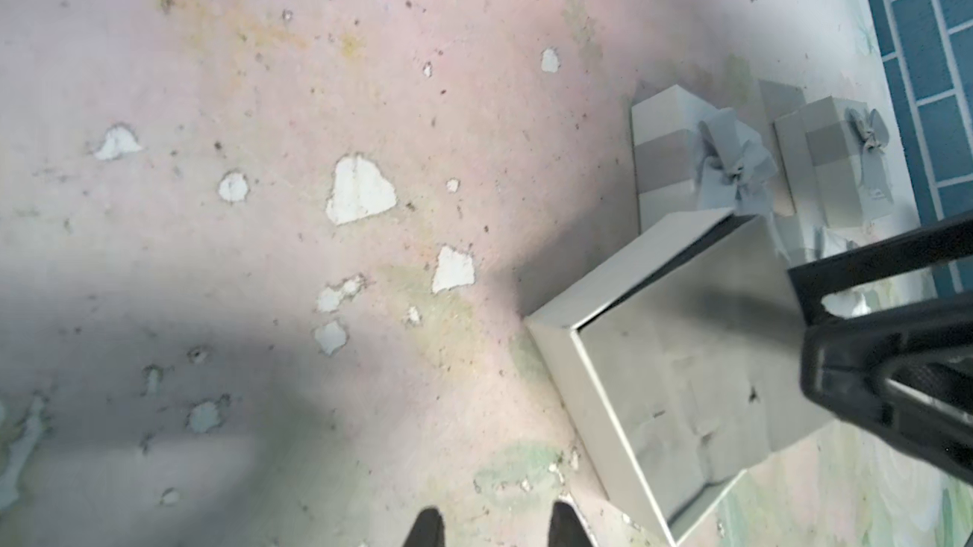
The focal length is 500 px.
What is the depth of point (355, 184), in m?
0.133
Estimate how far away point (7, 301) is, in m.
0.089
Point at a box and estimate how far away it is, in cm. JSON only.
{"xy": [678, 183], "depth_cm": 20.1}
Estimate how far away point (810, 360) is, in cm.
14.0
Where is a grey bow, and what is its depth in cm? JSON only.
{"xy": [872, 130], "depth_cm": 31.1}
